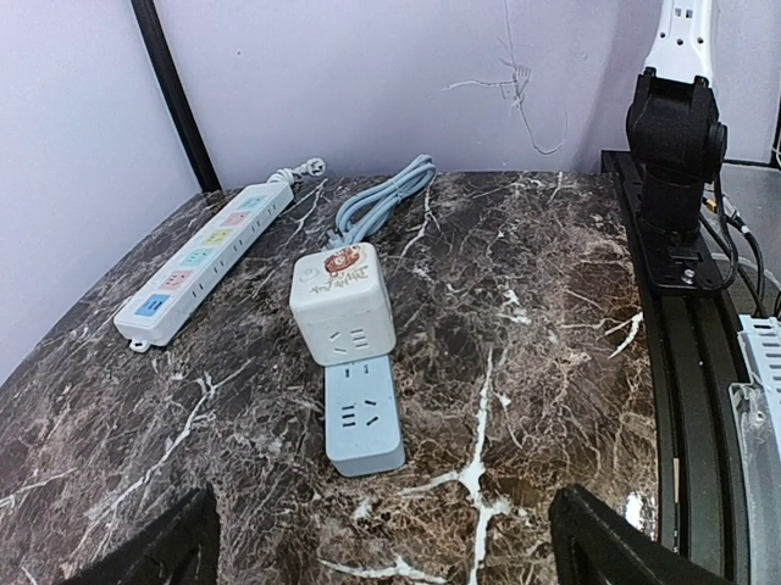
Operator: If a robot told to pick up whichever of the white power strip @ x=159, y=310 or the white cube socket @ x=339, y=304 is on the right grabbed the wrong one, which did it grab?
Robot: the white power strip
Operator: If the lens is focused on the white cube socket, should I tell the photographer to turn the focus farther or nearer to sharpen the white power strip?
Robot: farther
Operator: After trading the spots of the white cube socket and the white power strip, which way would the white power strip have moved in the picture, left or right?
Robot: right
